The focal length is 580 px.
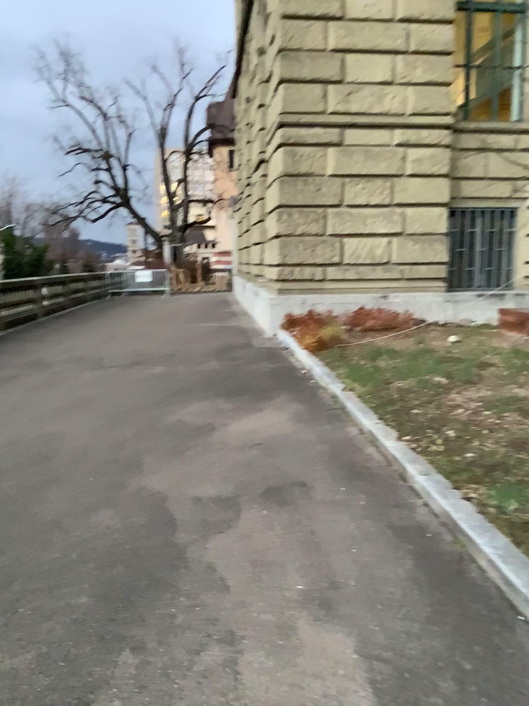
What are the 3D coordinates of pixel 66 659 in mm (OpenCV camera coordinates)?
(-715, 1137, 2113)

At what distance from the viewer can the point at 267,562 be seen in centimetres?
272

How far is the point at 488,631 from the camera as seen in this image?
2230 millimetres

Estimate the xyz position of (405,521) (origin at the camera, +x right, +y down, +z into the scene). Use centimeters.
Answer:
(76, 94, 312)

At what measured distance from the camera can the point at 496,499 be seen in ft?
10.2

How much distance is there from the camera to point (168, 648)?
2168mm

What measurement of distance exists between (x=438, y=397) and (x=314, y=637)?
307cm

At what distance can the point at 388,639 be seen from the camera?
2189 mm

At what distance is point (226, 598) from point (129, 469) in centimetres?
164

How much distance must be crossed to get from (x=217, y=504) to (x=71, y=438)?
1.70m

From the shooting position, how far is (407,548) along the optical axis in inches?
112

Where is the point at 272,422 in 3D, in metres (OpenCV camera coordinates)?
(0.08, 0.63, 4.81)

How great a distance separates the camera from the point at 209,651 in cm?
215

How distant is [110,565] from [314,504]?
3.86 feet

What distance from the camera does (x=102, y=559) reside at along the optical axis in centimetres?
276

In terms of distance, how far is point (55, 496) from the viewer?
3.48m
